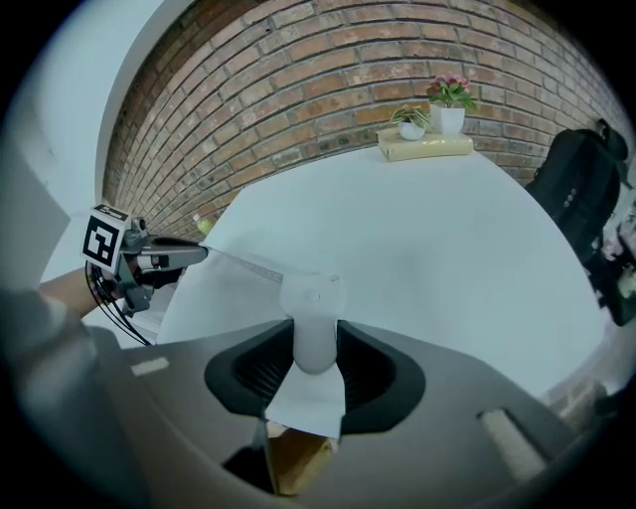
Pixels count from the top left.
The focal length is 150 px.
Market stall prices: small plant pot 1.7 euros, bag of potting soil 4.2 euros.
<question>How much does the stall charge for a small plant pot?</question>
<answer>A small plant pot costs 1.7 euros.</answer>
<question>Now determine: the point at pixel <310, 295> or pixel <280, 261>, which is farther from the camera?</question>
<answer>Pixel <280, 261></answer>
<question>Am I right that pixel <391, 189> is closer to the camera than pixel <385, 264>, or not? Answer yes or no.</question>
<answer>No</answer>
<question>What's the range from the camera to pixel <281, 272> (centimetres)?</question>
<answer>21.6 centimeters</answer>
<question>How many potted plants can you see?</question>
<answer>Two potted plants</answer>
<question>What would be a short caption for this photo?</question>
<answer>Grippers at a white table</answer>
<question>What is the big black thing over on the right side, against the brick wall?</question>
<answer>It looks like a black backpack.</answer>
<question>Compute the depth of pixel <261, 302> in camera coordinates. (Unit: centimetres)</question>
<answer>19.4 centimeters</answer>
